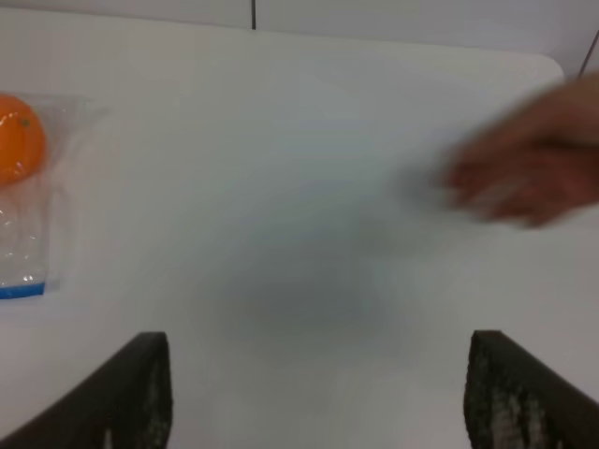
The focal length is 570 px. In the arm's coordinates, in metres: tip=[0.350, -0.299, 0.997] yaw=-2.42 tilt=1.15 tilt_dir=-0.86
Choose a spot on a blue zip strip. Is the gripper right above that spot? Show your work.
Blue zip strip: at (13, 292)
Where the gripper would land: below the picture
Offset right in the picture ~ -0.204 m
Offset up in the picture ~ 0.203 m
Picture right, in the arm's axes = (cos(yaw), sin(yaw)) = (cos(-2.42), sin(-2.42)) = (-0.751, -0.661)
Picture up, in the arm's axes = (-sin(yaw), cos(yaw)) = (0.661, -0.751)
Move = offset right * picture right + offset up * picture up = -0.204 * (-0.751, -0.661) + 0.203 * (0.661, -0.751) = (0.287, -0.018) m
Goal = tip + move = (0.350, -0.299) + (0.287, -0.018) = (0.637, -0.317) m
Distance to move = sqrt(0.287**2 + (-0.018)**2) = 0.288 m
Lined up (within 0.02 m)? 0.288 >= 0.02, so no
